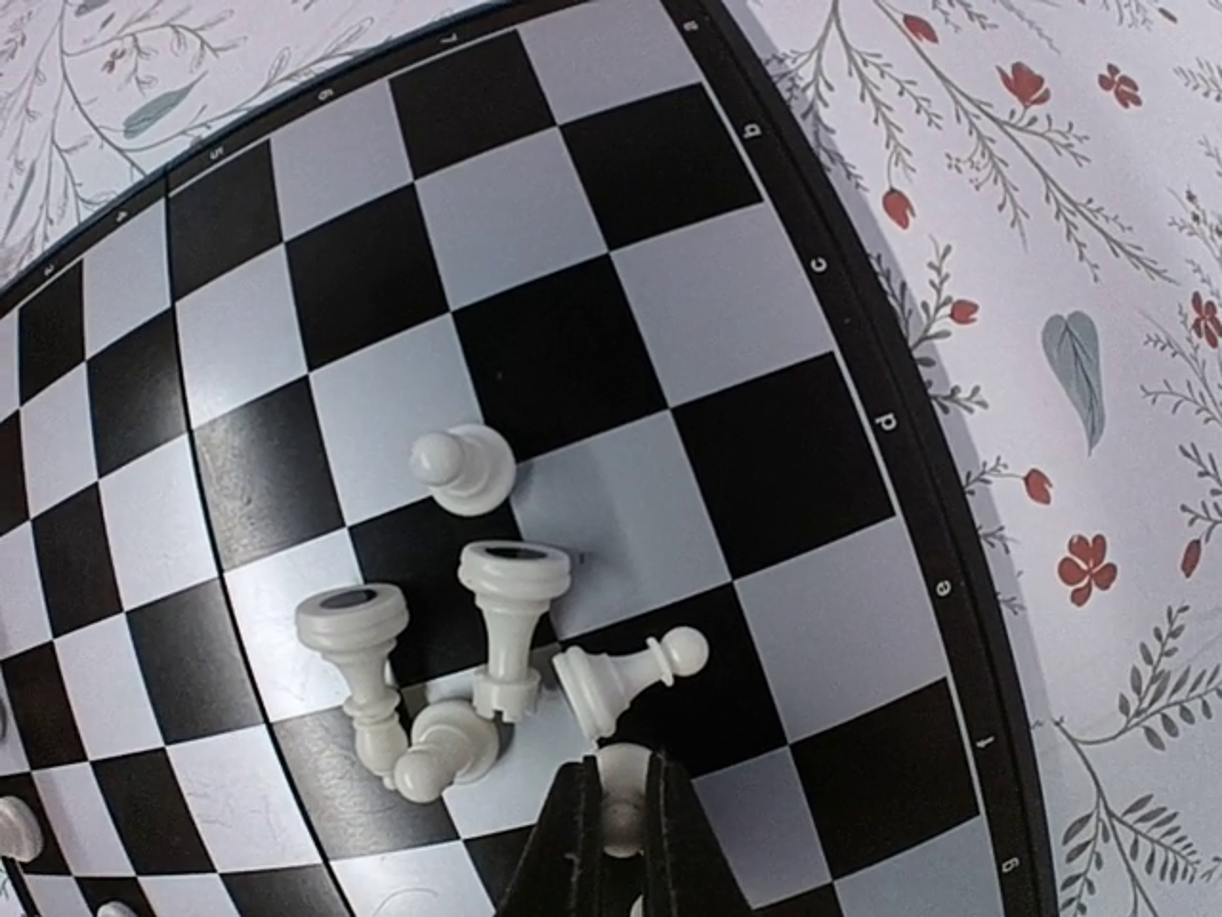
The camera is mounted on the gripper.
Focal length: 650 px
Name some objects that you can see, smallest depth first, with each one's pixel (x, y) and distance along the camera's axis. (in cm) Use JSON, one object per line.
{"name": "white chess rook", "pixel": [356, 629], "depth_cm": 9.4}
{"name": "black and white chessboard", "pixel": [564, 274], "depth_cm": 11.7}

